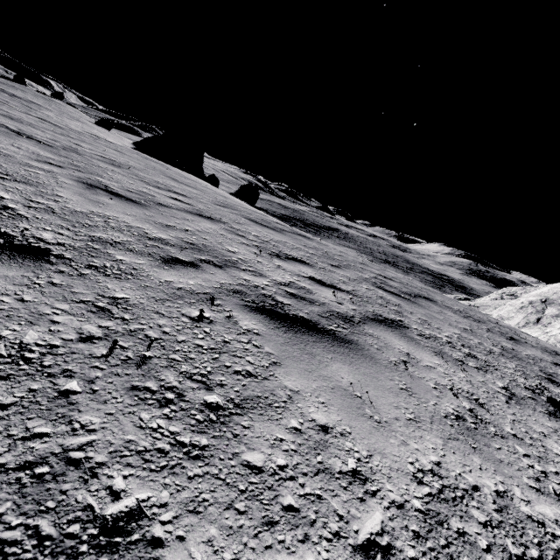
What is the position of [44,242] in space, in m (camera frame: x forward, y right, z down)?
(2.31, -1.95, -0.31)

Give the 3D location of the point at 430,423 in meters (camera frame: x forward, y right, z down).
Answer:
(1.97, 1.06, 1.01)

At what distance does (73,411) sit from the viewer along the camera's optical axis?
1.13m

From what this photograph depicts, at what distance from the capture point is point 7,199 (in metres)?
2.84

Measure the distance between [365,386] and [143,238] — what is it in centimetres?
284

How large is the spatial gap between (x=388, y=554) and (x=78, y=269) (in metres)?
2.48

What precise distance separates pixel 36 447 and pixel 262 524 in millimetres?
839

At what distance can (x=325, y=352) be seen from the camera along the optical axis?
2.37 metres

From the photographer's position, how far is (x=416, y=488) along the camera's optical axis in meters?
1.41

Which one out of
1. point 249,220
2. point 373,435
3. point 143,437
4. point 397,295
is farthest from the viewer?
point 249,220

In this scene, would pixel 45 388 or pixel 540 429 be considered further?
pixel 540 429

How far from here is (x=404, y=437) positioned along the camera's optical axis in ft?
5.69

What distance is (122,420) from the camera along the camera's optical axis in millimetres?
1172

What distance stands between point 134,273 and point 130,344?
99cm

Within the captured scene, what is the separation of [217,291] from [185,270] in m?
0.46

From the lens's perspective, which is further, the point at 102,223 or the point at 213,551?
the point at 102,223

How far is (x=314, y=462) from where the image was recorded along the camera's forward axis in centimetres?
133

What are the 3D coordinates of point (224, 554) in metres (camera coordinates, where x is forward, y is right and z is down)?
(0.89, -0.18, 0.87)

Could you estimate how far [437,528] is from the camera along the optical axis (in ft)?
4.11

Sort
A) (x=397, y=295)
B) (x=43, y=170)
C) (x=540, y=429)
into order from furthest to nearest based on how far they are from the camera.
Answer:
(x=397, y=295) > (x=43, y=170) > (x=540, y=429)

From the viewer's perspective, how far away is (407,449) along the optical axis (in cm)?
165

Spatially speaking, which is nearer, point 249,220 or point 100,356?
point 100,356

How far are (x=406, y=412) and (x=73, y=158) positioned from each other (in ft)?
26.1
